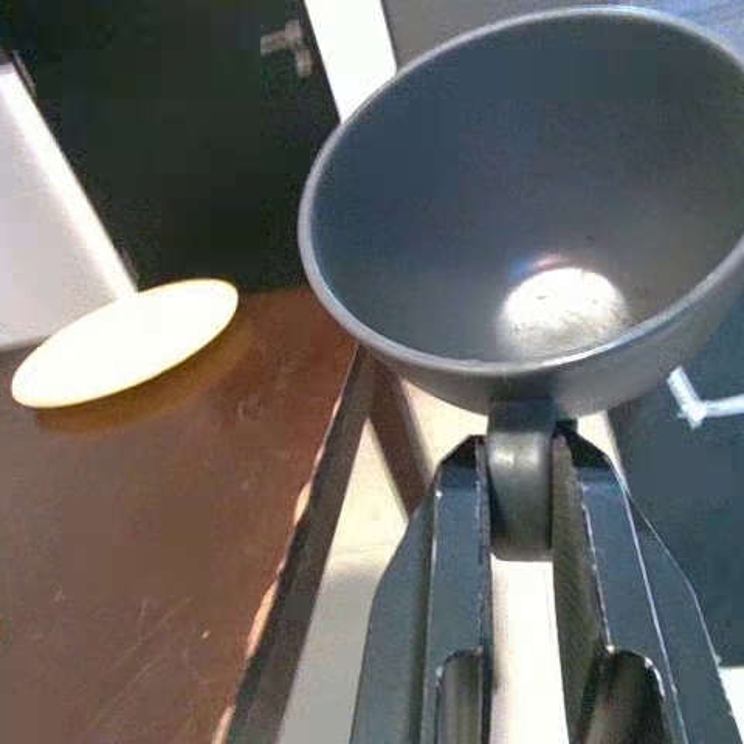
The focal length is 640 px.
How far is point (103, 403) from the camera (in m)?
0.53
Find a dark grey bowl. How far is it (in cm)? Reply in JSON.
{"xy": [537, 220], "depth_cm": 17.8}
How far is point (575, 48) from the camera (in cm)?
14.2
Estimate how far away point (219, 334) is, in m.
0.61
